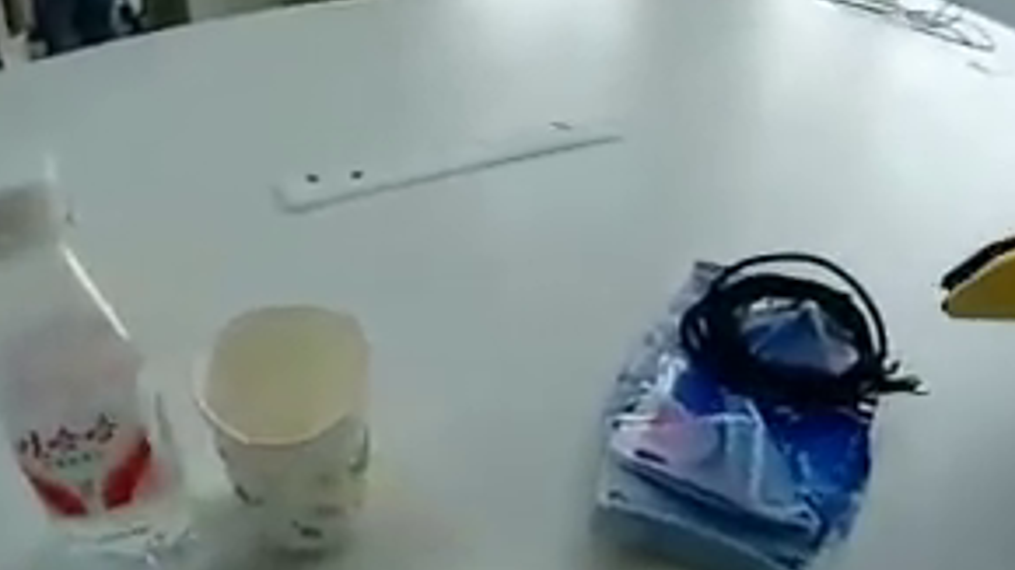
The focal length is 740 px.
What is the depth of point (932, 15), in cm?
127.0
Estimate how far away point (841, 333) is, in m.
0.330
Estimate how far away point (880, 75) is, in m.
0.820
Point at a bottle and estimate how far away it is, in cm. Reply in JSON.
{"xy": [75, 400], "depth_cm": 19.7}
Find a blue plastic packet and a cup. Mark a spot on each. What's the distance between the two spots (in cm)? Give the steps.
Blue plastic packet: at (719, 484), depth: about 26.2 cm
Cup: at (285, 379), depth: about 28.6 cm
Offset across the image: about 17.3 cm
Depth offset = 28.6 - 26.2 = 2.4 cm
Total distance = sqrt(offset across the image^2 + depth offset^2) = sqrt(17.3^2 + 2.4^2) = 17.5 cm
